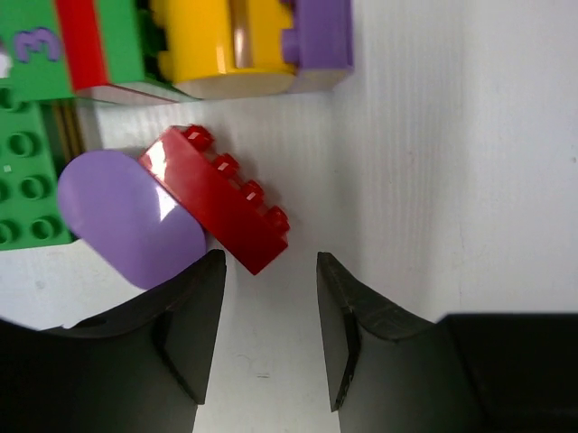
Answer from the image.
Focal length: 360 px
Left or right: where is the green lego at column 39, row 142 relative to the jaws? left
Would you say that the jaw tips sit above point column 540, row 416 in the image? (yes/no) Yes.
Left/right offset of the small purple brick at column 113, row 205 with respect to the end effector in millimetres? 59 left
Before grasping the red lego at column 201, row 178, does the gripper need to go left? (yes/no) Yes.
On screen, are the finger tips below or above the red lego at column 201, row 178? Below.
